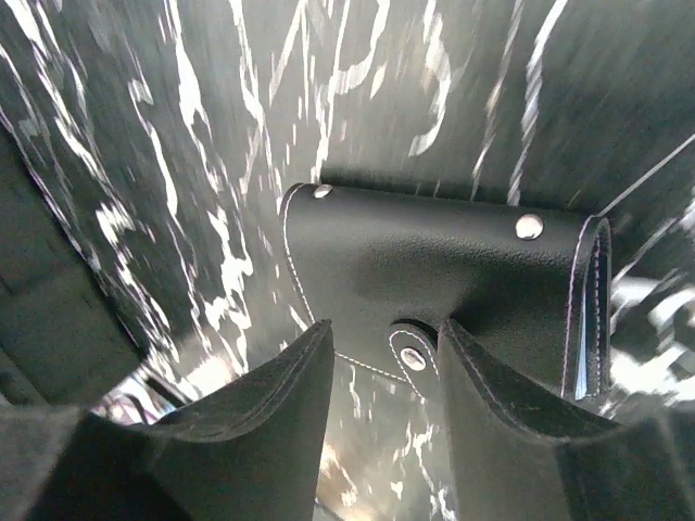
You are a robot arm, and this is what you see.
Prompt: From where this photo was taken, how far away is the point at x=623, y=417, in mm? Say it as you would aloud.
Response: One hundred forty-two millimetres

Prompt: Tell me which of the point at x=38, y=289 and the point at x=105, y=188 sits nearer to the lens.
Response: The point at x=105, y=188

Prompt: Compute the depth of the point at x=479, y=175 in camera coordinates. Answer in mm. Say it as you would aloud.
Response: One hundred twenty-nine millimetres

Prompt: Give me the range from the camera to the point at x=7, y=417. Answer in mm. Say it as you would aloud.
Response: Thirty-six millimetres

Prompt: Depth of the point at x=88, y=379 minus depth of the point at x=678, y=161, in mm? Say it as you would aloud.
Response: Three hundred sixty-six millimetres

